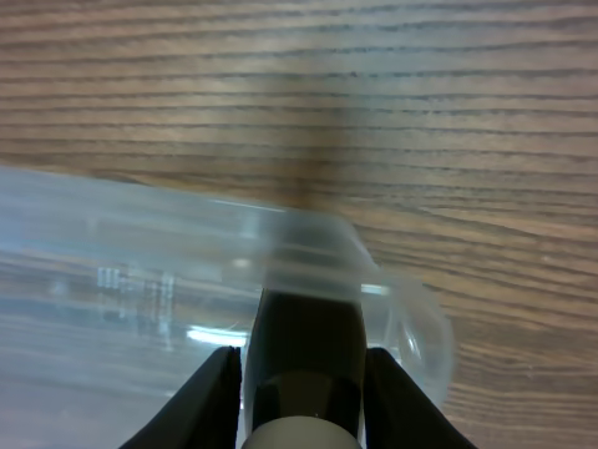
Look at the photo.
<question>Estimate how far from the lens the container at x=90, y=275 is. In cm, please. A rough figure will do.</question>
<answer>21 cm</answer>
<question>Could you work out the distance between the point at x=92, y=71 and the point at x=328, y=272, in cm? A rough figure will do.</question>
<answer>14 cm</answer>
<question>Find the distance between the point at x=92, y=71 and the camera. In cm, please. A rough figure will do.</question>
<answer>18 cm</answer>
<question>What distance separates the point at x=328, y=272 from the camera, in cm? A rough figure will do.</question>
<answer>20 cm</answer>
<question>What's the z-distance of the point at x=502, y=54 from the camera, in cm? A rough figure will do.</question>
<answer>17 cm</answer>
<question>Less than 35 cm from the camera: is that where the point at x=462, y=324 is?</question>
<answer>yep</answer>
